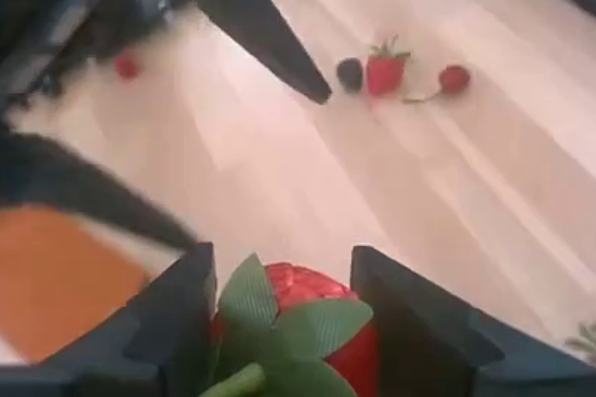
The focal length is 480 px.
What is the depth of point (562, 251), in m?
0.315
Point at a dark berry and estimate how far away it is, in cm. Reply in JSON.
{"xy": [352, 67], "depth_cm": 42.7}
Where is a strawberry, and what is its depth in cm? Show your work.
Pixel: (384, 61)
Edge pixels: (366, 62), (402, 71)
Span in pixels = sqrt((402 - 366)^2 + (71 - 62)^2) = 37 px
Actual span: about 3.1 cm
Depth = focal length * actual span / span in pixels = 480 * 3.1 / 37 = 40.2 cm
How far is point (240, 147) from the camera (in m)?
0.445
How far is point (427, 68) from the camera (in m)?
0.421
